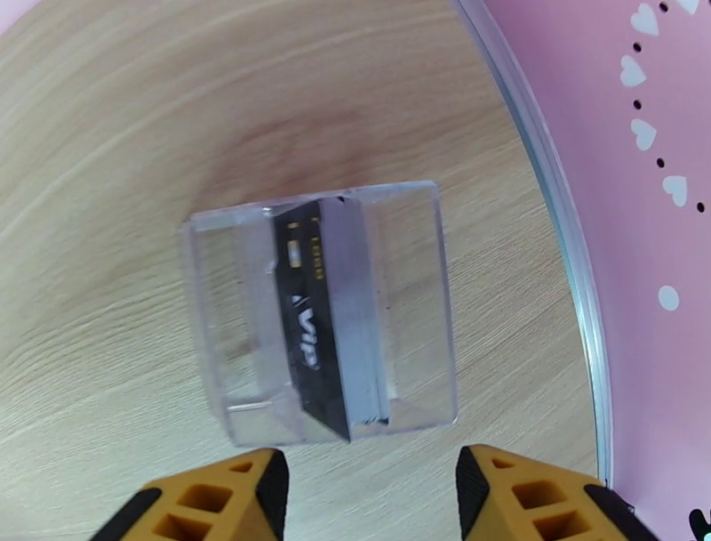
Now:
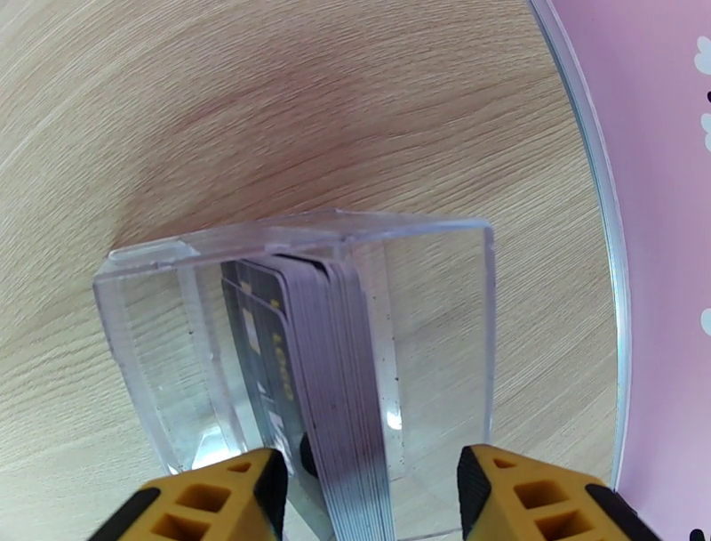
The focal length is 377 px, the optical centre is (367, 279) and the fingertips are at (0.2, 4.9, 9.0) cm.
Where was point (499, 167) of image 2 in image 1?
[460, 175]
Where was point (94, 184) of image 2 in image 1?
[173, 176]
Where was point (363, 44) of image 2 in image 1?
[362, 92]
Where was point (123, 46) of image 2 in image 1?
[196, 83]
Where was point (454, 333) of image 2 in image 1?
[432, 294]
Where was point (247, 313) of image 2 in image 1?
[292, 242]
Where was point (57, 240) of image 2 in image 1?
[137, 215]
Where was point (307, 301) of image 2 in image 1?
[336, 217]
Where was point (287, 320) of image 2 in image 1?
[323, 222]
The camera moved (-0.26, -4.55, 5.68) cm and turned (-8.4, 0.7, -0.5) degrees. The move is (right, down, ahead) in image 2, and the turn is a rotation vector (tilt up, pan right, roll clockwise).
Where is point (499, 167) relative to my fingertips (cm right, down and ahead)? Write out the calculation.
In image 1: (460, 175)
Lens distortion: small
With the camera's turn undone = (460, 175) rotated by (8.4, -0.7, 0.5) degrees = (461, 114)
Shift in y = 114 - 167 = -53 px
Pixels from centre = 114 - 279 = -165 px
Depth = (focal length · move down - pixels from centre · move ahead) / shift = (377 · (-4.55) - (-165) · 5.68) / (-53) = (-1715.35 - (-937.2)) / (-53) = -778.15 / (-53) = 14.7 cm
Right of the camera ≈ 5.6 cm
Down from the camera ≈ -4.8 cm
From the fingertips = (right, down, depth) - fingertips = (5.6, -4.8, 14.7) - (0.2, 4.9, 9.0) = (5.4, -9.7, 5.7) cm
If I closed now, would that point be between the fingertips? no
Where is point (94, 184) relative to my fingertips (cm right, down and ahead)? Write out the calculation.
In image 1: (173, 176)
Lens distortion: small
With the camera's turn undone = (173, 176) rotated by (8.4, -0.7, 0.5) degrees = (158, 111)
Shift in y = 111 - 184 = -73 px
Pixels from centre = 111 - 279 = -168 px
Depth = (focal length · move down - pixels from centre · move ahead) / shift = (377 · (-4.55) - (-168) · 5.68) / (-73) = (-1715.35 - (-954.24)) / (-73) = -761.11 / (-73) = 10.4 cm
Right of the camera ≈ -9.9 cm
Down from the camera ≈ -3.5 cm
From the fingertips = (right, down, depth) - fingertips = (-9.9, -3.5, 10.4) - (0.2, 4.9, 9.0) = (-10.1, -8.4, 1.4) cm
If I closed now, would that point be between the fingertips? no
